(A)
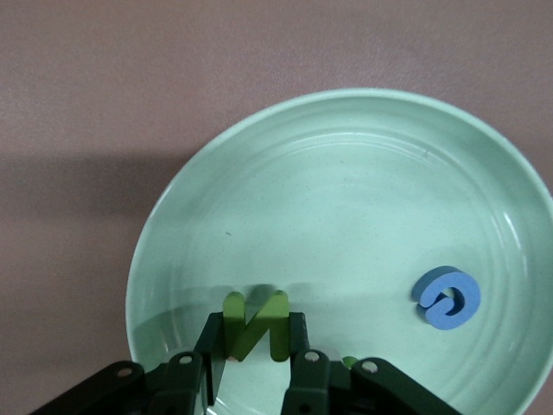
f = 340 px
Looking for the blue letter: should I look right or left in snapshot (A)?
right
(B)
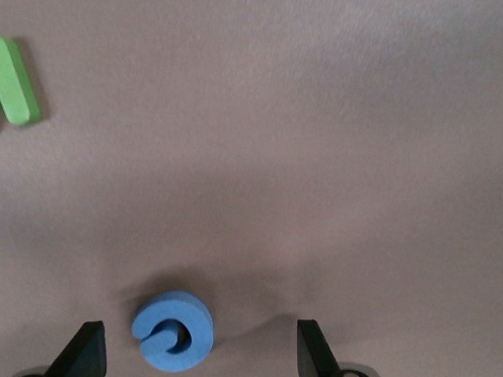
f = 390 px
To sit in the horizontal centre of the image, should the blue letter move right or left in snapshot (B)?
right
